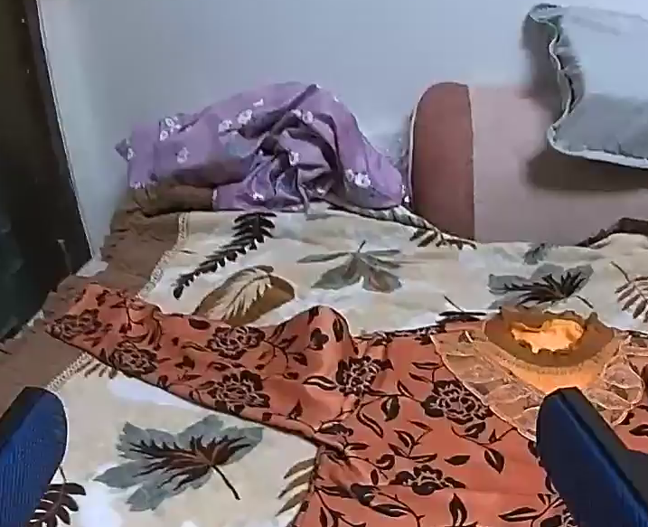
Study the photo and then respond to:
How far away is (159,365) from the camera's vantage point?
0.64m

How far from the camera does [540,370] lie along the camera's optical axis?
0.59 metres

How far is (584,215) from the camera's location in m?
0.82

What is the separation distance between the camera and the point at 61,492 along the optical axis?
457 mm

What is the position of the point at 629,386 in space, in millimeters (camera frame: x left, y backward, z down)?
(-344, -549, 142)

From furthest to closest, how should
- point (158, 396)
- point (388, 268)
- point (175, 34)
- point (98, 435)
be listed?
point (175, 34), point (388, 268), point (158, 396), point (98, 435)

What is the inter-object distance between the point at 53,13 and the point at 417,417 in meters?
1.19

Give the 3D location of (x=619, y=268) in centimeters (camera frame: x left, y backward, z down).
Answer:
(-44.8, -75.9, 1.2)

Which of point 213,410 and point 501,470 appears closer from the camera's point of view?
point 501,470

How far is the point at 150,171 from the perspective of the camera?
0.94m

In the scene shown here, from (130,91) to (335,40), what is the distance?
510mm

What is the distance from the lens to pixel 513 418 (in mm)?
537

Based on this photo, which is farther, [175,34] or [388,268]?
[175,34]

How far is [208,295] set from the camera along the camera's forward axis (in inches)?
30.25

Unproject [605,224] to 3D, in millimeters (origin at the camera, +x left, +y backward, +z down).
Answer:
(-455, -813, -57)

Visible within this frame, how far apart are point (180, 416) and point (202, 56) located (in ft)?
2.81

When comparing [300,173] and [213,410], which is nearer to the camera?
[213,410]

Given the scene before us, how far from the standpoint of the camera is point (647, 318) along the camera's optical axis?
2.137ft

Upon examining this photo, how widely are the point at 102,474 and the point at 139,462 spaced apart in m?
0.04

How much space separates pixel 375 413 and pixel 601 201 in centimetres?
53.0

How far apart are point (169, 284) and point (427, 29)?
0.70m

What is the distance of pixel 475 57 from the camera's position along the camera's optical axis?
1.03 meters

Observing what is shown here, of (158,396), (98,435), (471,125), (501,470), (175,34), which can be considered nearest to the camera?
(501,470)
